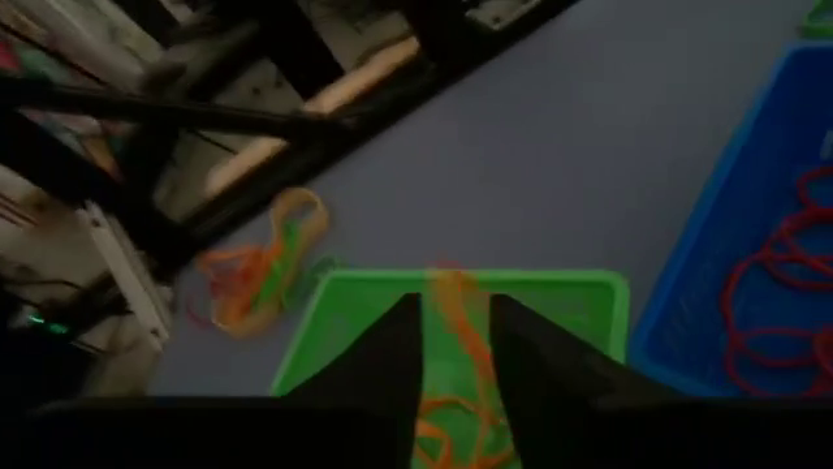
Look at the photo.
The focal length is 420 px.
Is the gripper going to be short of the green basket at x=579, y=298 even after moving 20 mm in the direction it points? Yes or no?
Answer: yes
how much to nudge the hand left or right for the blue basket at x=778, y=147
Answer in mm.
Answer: I need to move sideways to line up with the blue basket at x=778, y=147, and the move is 140 mm to the right.
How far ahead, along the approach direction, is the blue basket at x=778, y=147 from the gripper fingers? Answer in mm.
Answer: Along the tool axis, the blue basket at x=778, y=147 sits beyond the tool tip by 82 mm.
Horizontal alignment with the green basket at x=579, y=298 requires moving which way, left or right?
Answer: Compared with the jaws, the green basket at x=579, y=298 is off to the right.
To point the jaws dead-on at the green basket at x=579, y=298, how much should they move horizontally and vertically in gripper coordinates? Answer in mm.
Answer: The in-plane displacement from the gripper axis to the green basket at x=579, y=298 amounts to 50 mm to the right and 22 mm down.
